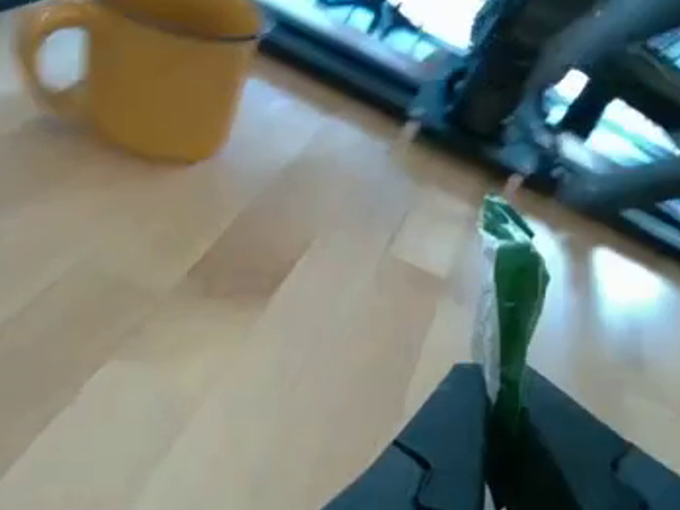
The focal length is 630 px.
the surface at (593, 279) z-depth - 509 millimeters
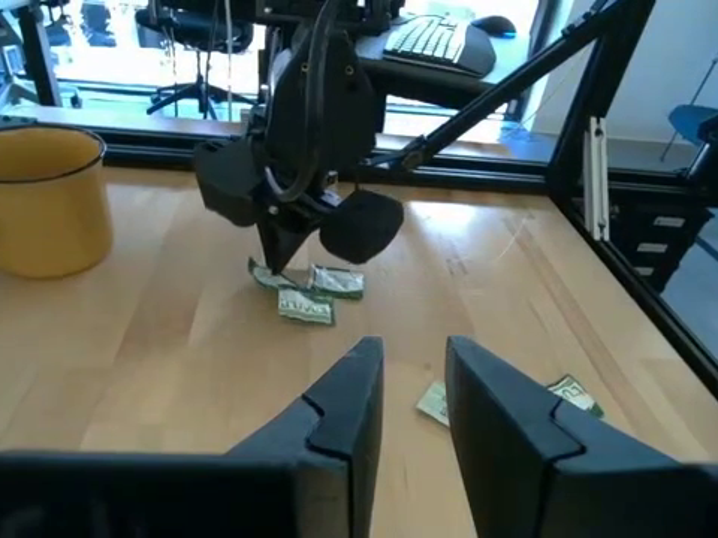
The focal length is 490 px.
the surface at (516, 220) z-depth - 601 millimeters
